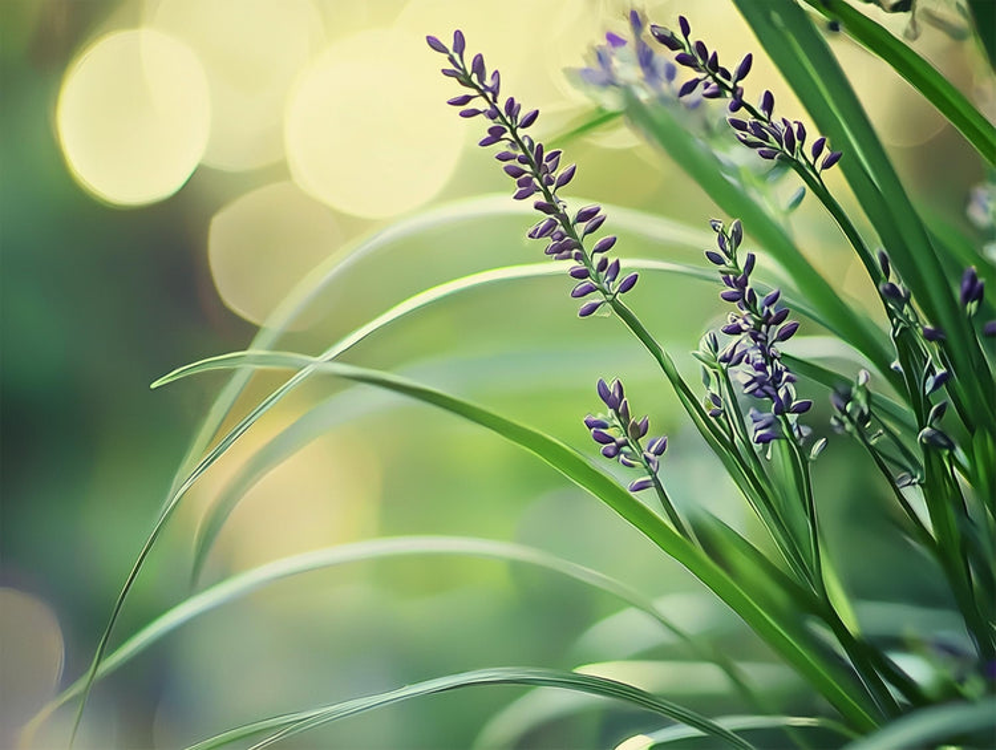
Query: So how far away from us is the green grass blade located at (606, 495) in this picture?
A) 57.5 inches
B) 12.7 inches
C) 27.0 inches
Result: B
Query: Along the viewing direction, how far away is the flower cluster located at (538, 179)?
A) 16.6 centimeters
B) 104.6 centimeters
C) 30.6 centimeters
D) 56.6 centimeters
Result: C
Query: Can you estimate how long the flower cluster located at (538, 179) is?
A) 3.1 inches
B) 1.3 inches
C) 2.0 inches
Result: A
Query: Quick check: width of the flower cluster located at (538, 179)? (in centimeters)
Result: 1.7 centimeters
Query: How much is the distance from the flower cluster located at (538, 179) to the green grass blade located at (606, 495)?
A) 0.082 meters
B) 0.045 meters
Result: A
